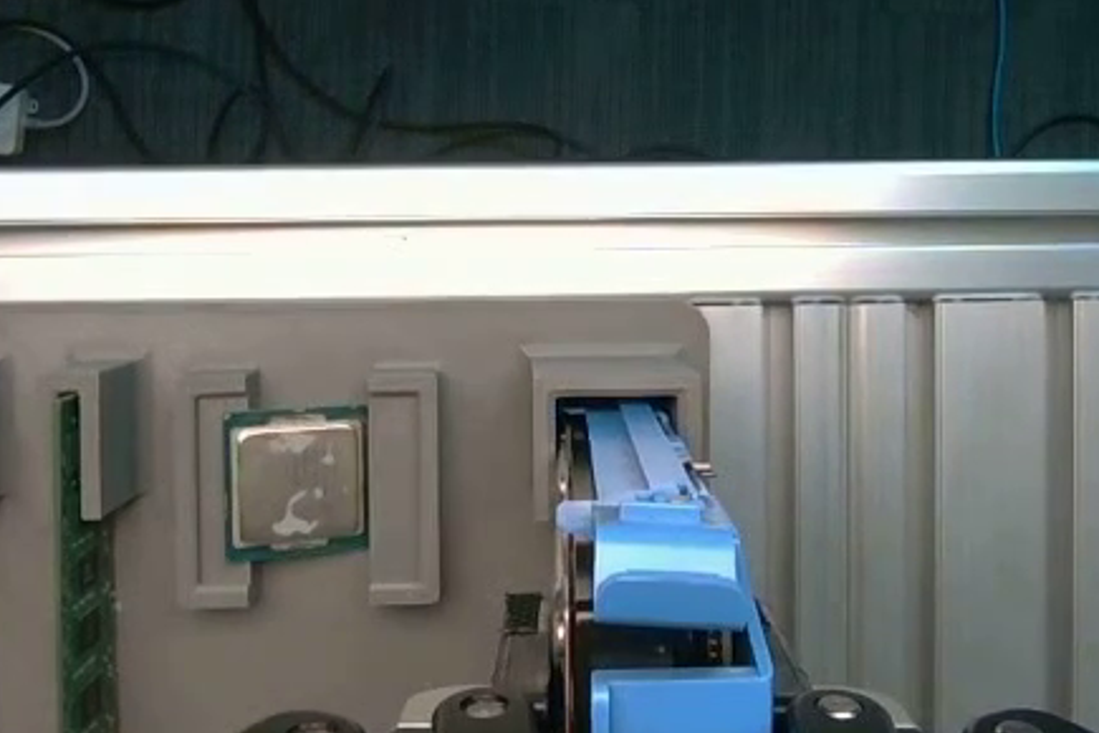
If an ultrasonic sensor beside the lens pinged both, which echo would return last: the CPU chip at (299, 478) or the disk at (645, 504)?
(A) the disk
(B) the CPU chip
(B) the CPU chip
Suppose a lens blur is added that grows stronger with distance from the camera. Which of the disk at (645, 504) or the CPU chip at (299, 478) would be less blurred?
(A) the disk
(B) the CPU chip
(A) the disk
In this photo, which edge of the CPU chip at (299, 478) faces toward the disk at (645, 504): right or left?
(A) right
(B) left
(A) right
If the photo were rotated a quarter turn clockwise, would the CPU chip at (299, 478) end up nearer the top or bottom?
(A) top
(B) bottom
(A) top
